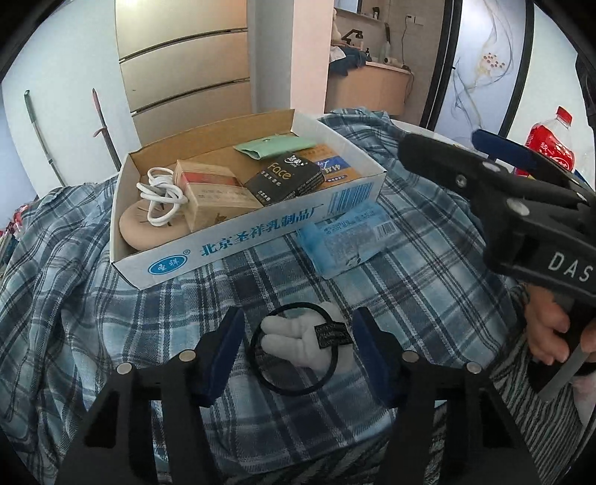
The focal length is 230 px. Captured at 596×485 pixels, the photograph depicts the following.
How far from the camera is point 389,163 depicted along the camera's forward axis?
271mm

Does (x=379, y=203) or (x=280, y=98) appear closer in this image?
(x=379, y=203)

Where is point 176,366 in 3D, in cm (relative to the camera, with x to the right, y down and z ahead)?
(-4.0, 3.7, 6.0)

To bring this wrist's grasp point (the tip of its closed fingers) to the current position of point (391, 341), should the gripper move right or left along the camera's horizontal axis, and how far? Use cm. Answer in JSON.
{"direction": "right", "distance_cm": 3.6}

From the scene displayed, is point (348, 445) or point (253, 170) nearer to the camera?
point (348, 445)

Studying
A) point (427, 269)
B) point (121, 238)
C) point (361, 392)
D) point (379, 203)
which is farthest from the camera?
point (379, 203)

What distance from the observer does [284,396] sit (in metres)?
0.112

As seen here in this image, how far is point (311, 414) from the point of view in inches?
4.14

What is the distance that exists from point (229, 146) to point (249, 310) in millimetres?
230

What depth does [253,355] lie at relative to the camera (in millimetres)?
125

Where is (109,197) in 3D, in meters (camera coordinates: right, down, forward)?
(-0.244, -0.070, 0.216)

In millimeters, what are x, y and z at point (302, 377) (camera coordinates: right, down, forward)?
(3, 73, 119)

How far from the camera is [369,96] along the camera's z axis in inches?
47.68

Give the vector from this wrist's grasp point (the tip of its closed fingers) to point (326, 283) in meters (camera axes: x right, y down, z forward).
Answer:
(0.021, -0.012, 0.033)

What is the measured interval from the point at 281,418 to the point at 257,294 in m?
0.084

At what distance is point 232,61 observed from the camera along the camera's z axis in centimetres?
66.1

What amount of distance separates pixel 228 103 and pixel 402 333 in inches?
40.27

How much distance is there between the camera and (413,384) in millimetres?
53

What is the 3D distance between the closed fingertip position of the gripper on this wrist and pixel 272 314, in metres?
0.019

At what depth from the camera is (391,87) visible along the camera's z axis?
1222 millimetres

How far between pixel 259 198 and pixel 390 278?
12.3 centimetres

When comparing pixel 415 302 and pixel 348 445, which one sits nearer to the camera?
pixel 348 445

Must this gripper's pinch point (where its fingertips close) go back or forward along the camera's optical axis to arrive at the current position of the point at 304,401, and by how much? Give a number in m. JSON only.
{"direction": "back", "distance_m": 0.020}

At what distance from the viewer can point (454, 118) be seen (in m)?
1.275

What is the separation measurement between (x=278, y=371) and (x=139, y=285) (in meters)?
0.118

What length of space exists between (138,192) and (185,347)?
19.6cm

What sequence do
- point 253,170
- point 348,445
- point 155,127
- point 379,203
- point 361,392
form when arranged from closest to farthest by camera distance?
point 348,445 < point 361,392 < point 379,203 < point 253,170 < point 155,127
